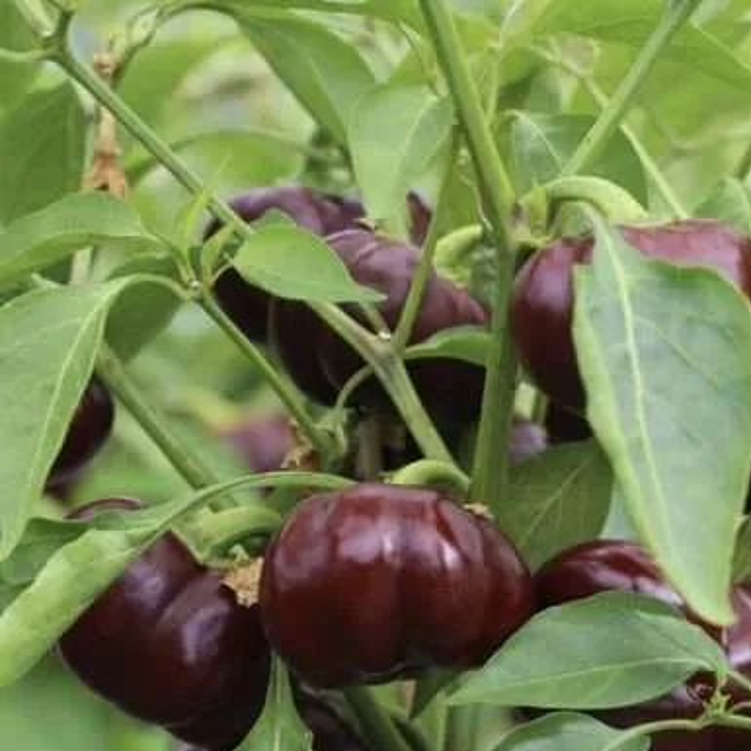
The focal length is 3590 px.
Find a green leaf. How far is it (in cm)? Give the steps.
Pixel: (671, 406)
Endpoints: (609, 227), (718, 621)
Size in pixels = sqrt((718 - 609)^2 + (621 - 227)^2) = 409 px
Actual size: about 6.9 cm
Distance = focal length * actual size / size in pixels = 3590 * 6.9 / 409 = 60.6 cm
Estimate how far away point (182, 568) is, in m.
0.720
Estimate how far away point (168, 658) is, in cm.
70.8
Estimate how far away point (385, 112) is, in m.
0.710
